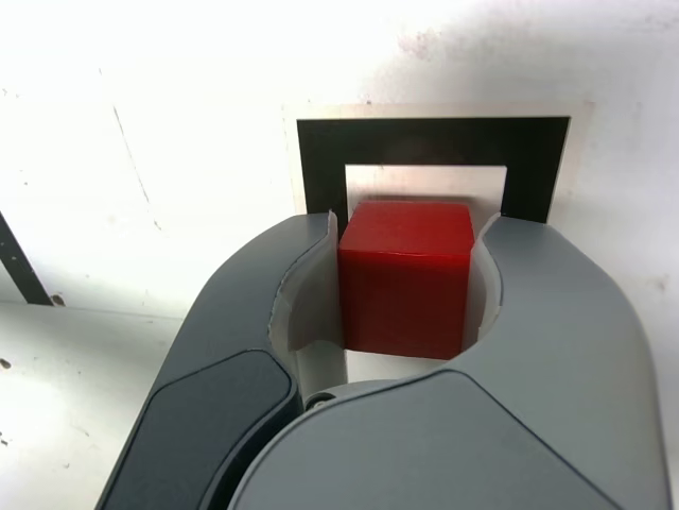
depth reading for the point at [90, 281] = 23.2 centimetres
depth reading for the point at [675, 303] = 16.9 centimetres
farther from camera (the point at [245, 51] vs the point at [88, 483]) = the point at [88, 483]
